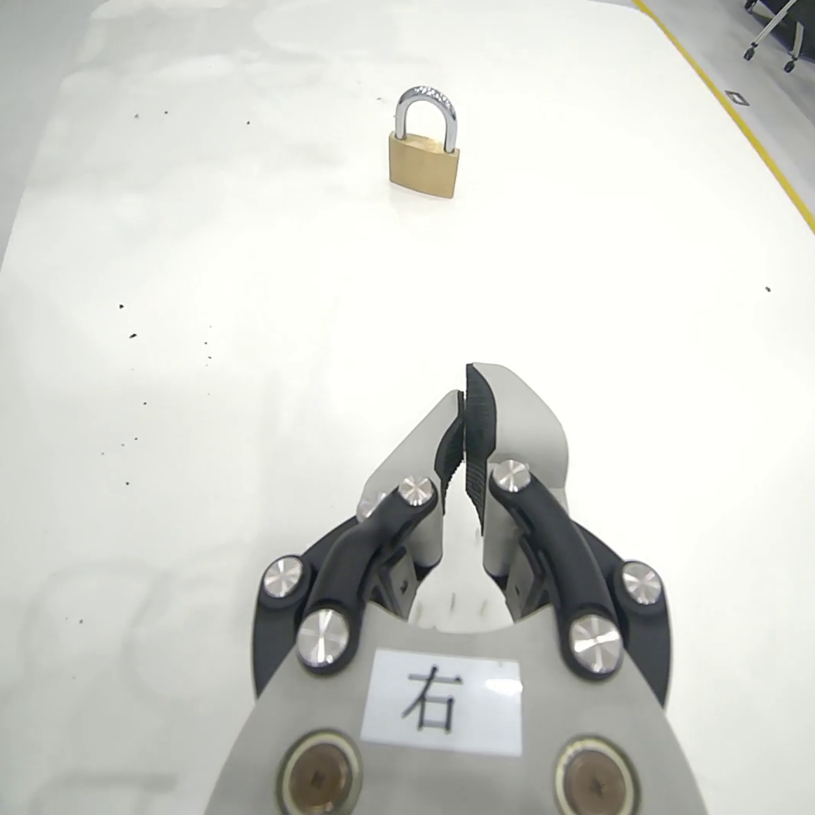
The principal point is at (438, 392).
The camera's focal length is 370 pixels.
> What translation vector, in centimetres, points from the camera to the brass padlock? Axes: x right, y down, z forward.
-1.8, -14.4, 23.0
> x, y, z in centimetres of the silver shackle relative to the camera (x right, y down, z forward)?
-2.1, -16.6, 19.9
